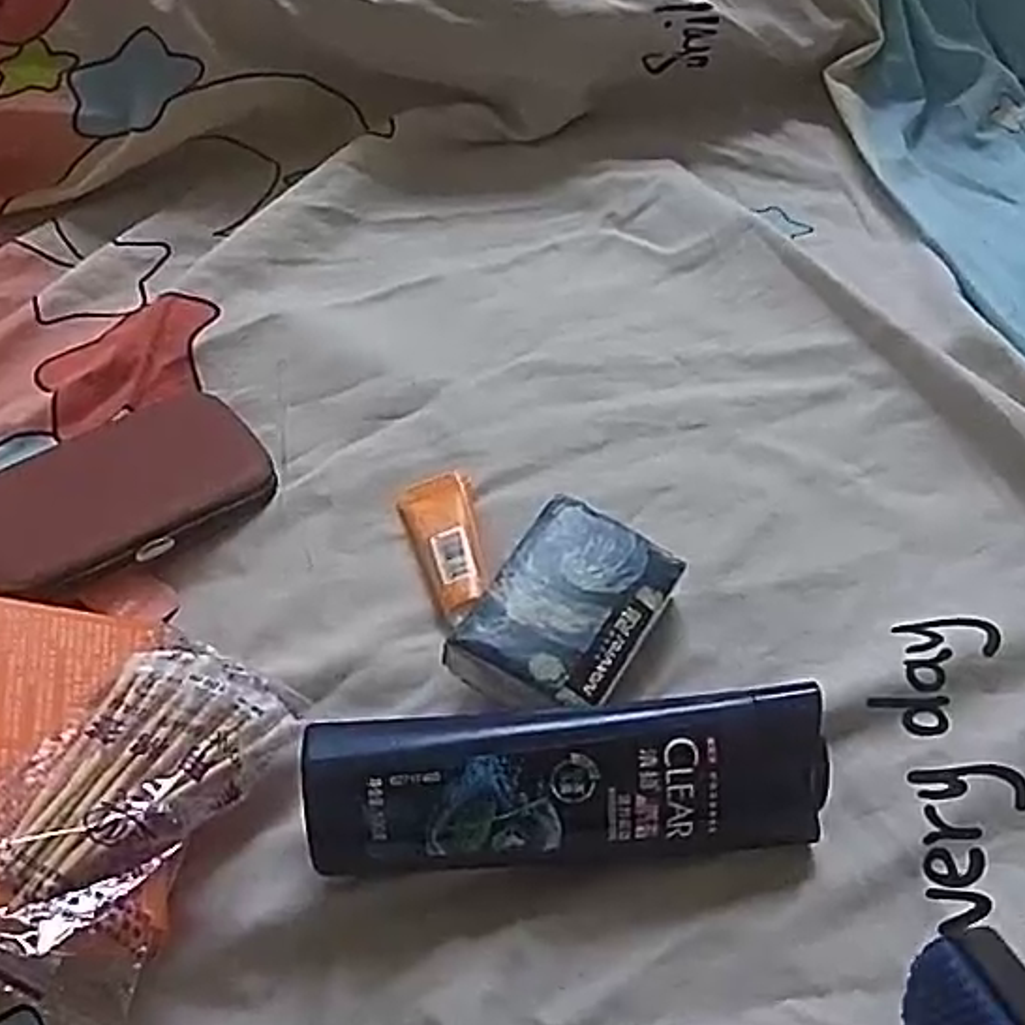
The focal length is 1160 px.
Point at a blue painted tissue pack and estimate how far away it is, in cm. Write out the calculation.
Position in the image: (581, 586)
Edge pixels: (497, 571), (629, 658)
Span in pixels = sqrt((629 - 497)^2 + (658 - 571)^2) = 158 px
Real span ≈ 4.5 cm
Depth = focal length * real span / span in pixels = 1160 * 4.5 / 158 = 33.0 cm
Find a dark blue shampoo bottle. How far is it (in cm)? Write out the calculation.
Position in the image: (704, 774)
Edge pixels: (304, 804), (827, 763)
Span in pixels = sqrt((827 - 304)^2 + (804 - 763)^2) = 525 px
Real span ≈ 13.4 cm
Depth = focal length * real span / span in pixels = 1160 * 13.4 / 525 = 29.6 cm
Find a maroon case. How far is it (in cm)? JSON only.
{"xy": [132, 485], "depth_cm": 38.3}
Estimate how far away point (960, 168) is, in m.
0.463
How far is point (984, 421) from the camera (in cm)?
36.6
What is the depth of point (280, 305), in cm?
44.1
